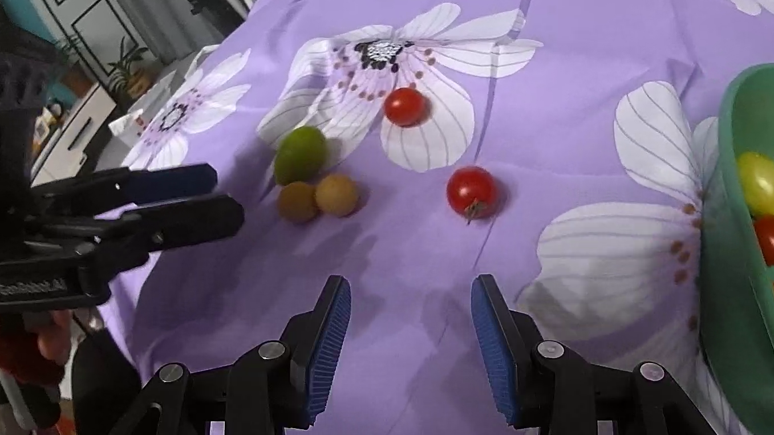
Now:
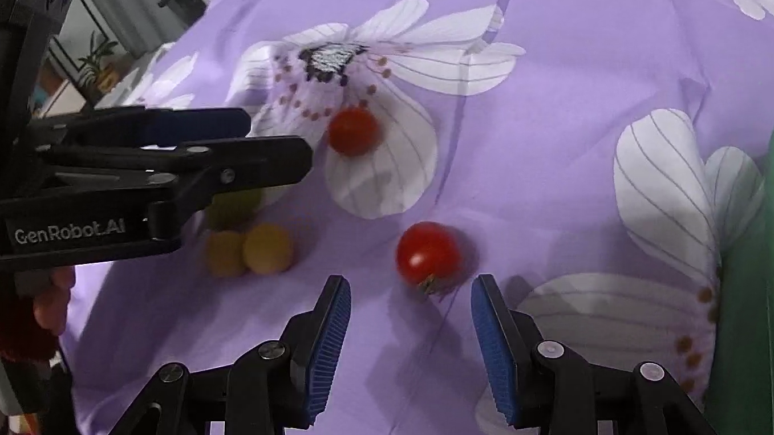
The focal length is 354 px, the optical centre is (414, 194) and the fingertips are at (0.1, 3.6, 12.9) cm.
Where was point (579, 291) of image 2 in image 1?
[589, 216]
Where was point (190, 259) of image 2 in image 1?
[260, 211]
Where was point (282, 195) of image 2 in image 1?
[344, 157]
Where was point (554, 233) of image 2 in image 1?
[569, 175]
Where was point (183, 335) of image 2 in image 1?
[251, 274]
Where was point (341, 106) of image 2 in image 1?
[394, 88]
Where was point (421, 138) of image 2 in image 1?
[460, 111]
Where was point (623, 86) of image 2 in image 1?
[623, 67]
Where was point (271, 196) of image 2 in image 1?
[335, 158]
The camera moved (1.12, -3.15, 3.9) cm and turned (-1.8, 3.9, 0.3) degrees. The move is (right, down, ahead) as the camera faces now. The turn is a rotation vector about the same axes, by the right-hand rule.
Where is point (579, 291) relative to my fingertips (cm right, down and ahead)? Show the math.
In image 1: (589, 216)
Lens distortion: too large to triangulate
Depth by eye ≈ 11.9 cm
Right of the camera ≈ 6.2 cm
Down from the camera ≈ 3.6 cm
Offset = (right, down, depth) - fingertips = (6.2, 3.6, 11.9) - (0.1, 3.6, 12.9) = (6.1, 0.0, -1.0) cm
Between the fingers? no
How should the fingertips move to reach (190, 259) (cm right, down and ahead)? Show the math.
In image 1: (260, 211)
Lens distortion: too large to triangulate
Depth by eye ≈ 16.7 cm
Right of the camera ≈ -12.5 cm
Down from the camera ≈ 3.6 cm
Offset = (right, down, depth) - fingertips = (-12.5, 3.6, 16.7) - (0.1, 3.6, 12.9) = (-12.6, 0.0, 3.8) cm
Between the fingers? no
